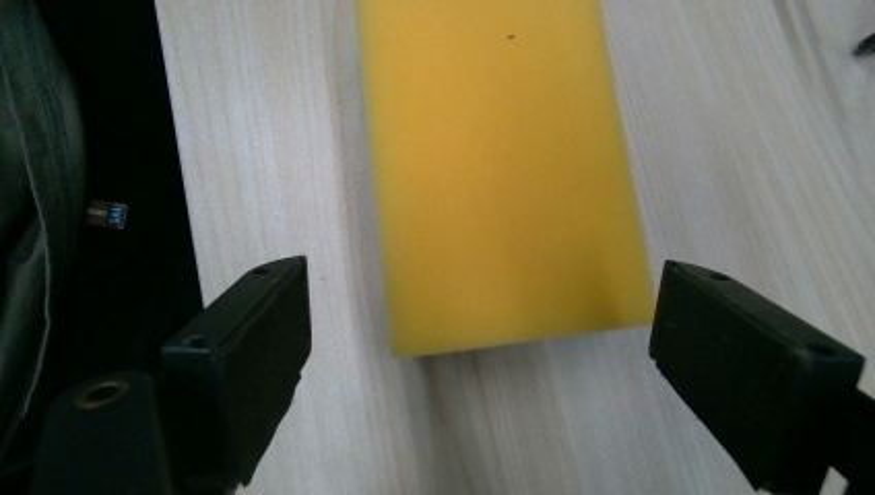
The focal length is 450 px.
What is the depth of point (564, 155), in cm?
11.8
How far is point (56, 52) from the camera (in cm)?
24.8
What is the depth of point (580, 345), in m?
0.147
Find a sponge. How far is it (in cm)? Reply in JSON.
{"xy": [496, 163], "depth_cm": 11.8}
